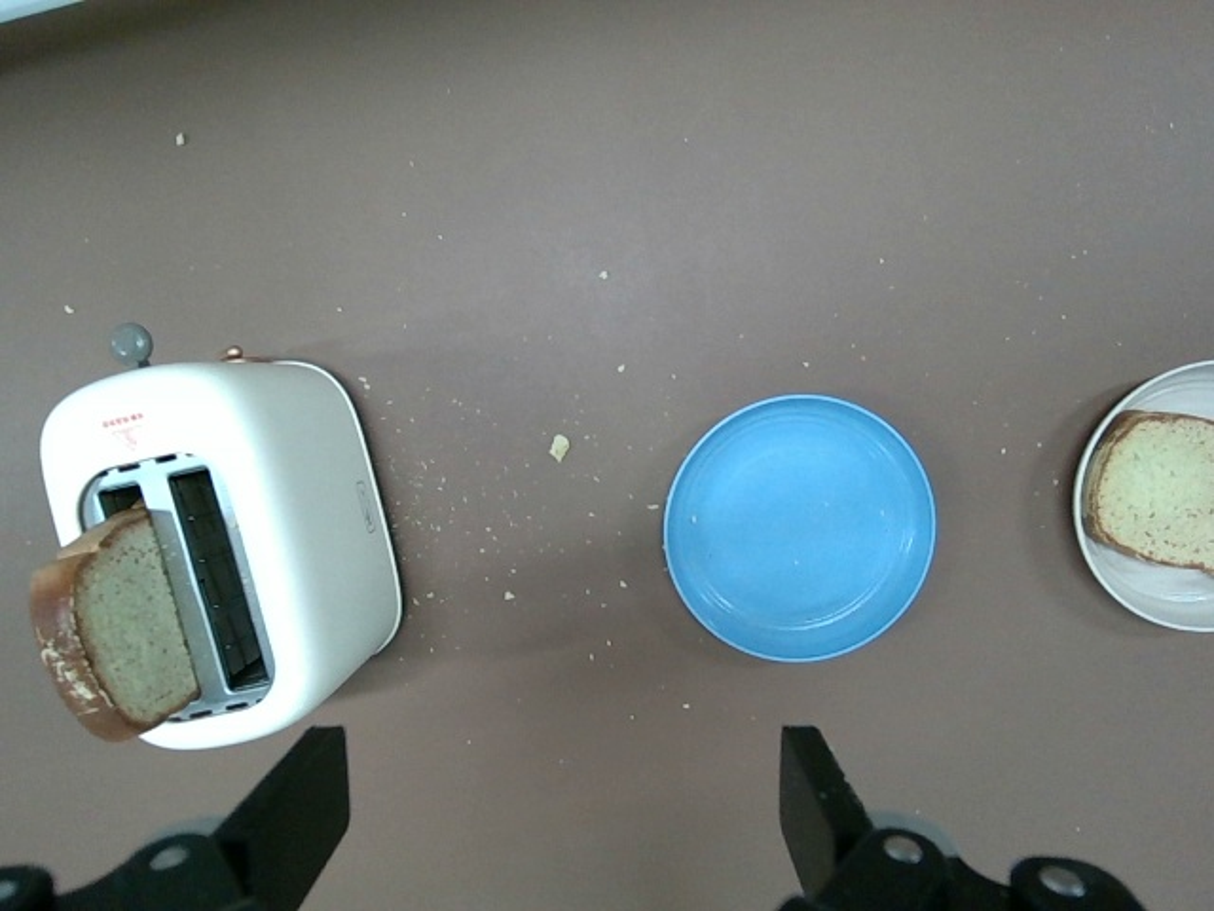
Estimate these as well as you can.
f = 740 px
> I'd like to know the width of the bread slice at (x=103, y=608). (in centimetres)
7.2 cm
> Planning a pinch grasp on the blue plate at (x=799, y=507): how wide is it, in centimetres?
19.7 cm
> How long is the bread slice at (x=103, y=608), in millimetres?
102 mm
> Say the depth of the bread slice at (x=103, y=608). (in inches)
14.1 in
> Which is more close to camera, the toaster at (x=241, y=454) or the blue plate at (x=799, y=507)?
the toaster
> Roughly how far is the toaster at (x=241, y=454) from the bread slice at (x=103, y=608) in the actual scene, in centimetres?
10.0 cm
